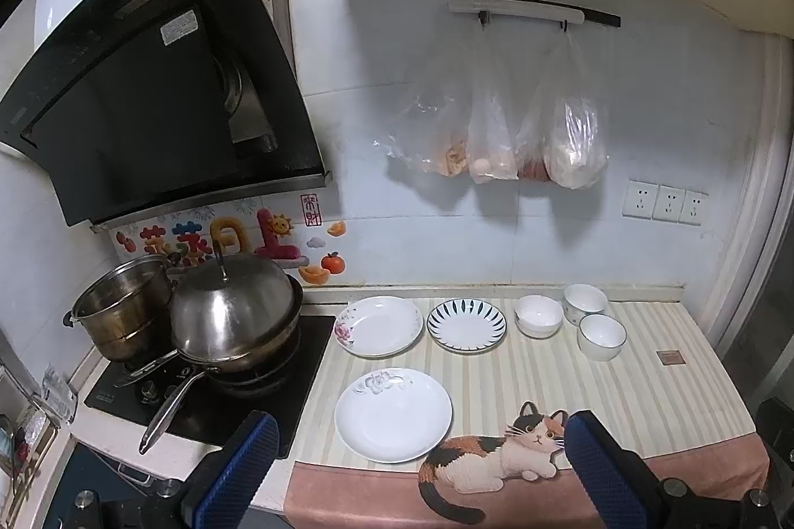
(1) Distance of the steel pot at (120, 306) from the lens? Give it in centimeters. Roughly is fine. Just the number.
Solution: 57
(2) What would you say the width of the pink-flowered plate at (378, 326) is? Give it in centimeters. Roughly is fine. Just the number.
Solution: 21
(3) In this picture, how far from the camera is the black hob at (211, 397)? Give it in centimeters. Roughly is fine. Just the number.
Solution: 65
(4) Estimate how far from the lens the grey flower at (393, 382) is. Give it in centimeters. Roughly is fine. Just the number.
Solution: 67
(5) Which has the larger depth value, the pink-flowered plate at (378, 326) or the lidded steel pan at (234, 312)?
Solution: pink-flowered plate
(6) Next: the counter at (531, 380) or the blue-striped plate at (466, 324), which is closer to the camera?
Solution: counter
